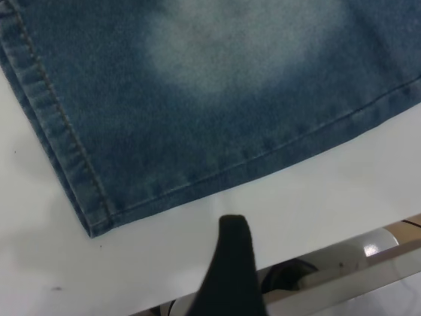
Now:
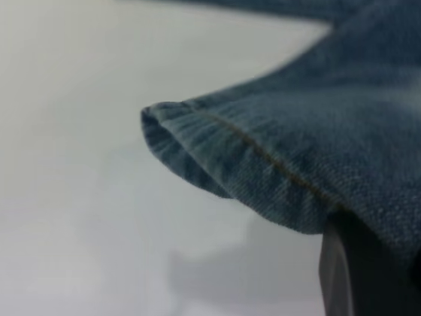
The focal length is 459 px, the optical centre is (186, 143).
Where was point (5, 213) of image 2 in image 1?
out of view
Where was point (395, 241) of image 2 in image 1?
on the gripper
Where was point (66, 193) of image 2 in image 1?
out of view
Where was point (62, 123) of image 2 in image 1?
out of view
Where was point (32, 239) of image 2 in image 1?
out of view
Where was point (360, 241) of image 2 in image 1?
on the gripper
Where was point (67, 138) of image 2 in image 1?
out of view
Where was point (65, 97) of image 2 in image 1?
out of view
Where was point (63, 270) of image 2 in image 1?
out of view
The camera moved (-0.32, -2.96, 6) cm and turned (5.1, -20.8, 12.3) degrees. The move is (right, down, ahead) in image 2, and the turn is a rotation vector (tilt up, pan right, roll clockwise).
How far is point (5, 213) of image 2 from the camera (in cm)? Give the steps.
Same point in image 1: out of view, so can't triangulate
Estimated depth: about 28.8 cm
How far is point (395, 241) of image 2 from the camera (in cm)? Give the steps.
Same point in image 1: it moves with the camera, so can't triangulate
Estimated depth: about 10.7 cm
